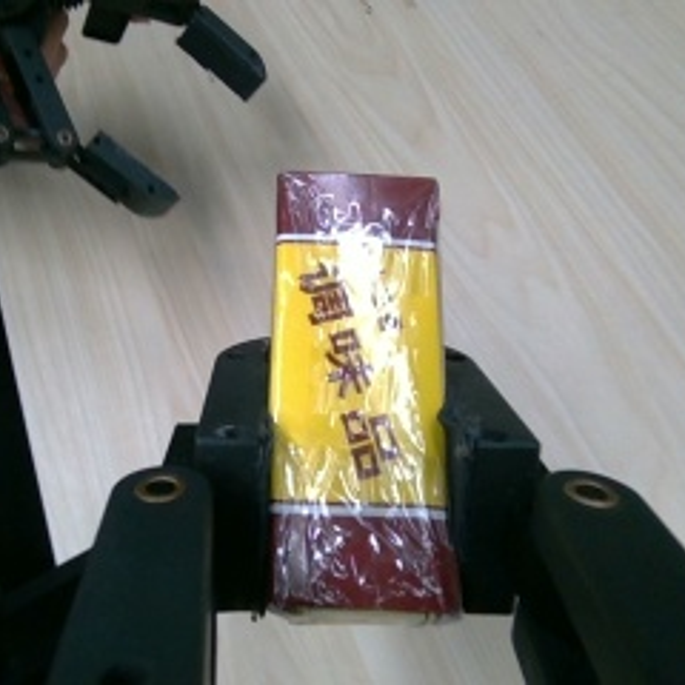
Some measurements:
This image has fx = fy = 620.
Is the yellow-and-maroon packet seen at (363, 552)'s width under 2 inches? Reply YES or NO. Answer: YES
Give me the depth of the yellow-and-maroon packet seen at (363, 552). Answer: The depth is 7.6 centimetres.
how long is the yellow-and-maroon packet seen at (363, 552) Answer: Around 6.2 centimetres, longest side.
